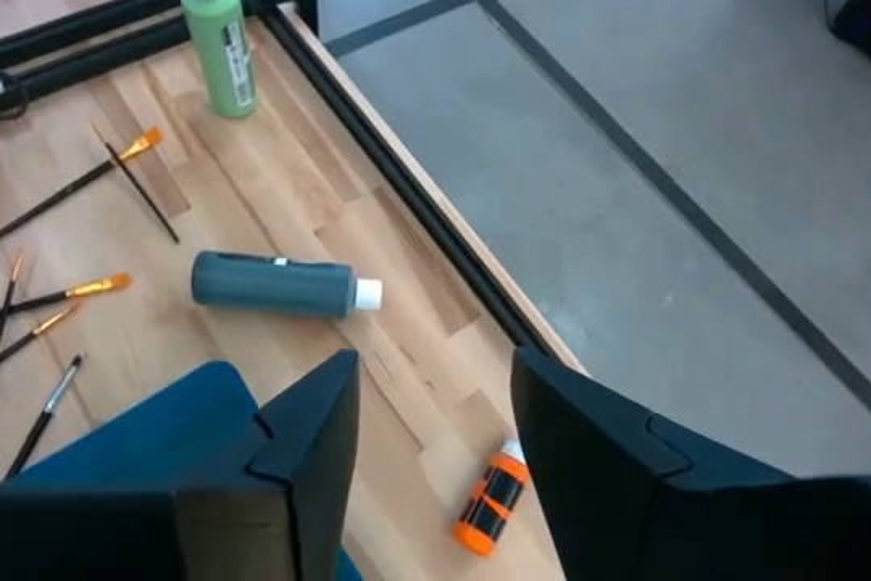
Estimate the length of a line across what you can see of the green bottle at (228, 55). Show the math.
Actual span ≈ 4.7 cm
Endpoints: (200, 61), (249, 51)
Span in pixels = √((249 - 200)² + (61 - 51)²) = 50 px
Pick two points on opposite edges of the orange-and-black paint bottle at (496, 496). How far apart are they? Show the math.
Actual span ≈ 3.4 cm
Endpoints: (475, 486), (514, 505)
Span in pixels = √((514 - 475)² + (505 - 486)²) = 43 px
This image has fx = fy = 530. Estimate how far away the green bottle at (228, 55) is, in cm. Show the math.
Distance from the camera = focal length × actual span / span in pixels = 530 × 4.7 / 50 = 49.8 cm
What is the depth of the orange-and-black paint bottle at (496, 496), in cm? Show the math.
Distance from the camera = focal length × actual span / span in pixels = 530 × 3.4 / 43 = 41.9 cm
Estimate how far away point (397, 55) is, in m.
1.805
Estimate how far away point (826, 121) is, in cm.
189.6
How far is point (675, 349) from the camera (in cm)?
147.5
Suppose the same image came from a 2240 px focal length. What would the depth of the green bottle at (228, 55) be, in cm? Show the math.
Distance from the camera = focal length × actual span / span in pixels = 2240 × 4.7 / 50 = 210.6 cm
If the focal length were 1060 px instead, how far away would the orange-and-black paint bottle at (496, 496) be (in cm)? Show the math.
Distance from the camera = focal length × actual span / span in pixels = 1060 × 3.4 / 43 = 83.8 cm
